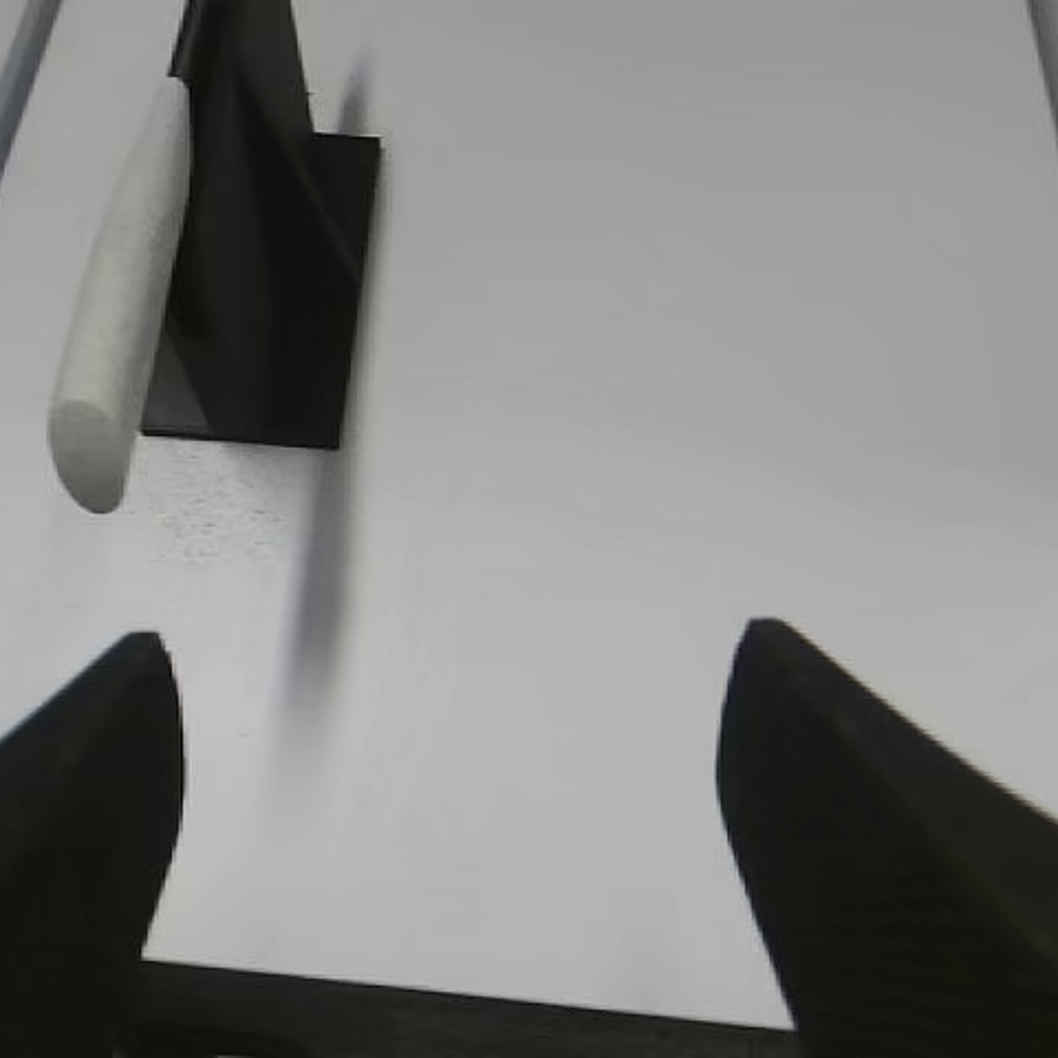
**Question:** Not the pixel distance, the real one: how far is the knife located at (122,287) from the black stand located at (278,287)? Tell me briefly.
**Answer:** About 0.148 m, straight-line.

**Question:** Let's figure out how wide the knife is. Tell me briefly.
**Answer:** Close to 0.021 m.

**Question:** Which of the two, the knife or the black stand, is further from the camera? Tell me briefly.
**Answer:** That's the black stand.

